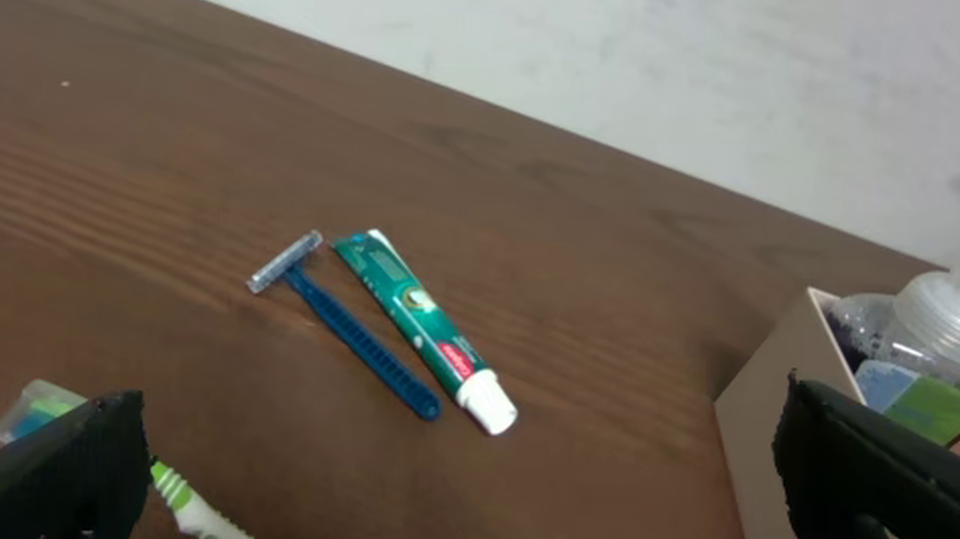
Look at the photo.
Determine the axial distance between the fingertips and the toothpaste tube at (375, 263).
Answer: 23.5cm from the fingertips.
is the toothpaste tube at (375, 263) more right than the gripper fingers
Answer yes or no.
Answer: No
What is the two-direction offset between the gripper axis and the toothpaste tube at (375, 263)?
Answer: Move the gripper 4.2cm to the left and 12.4cm down.
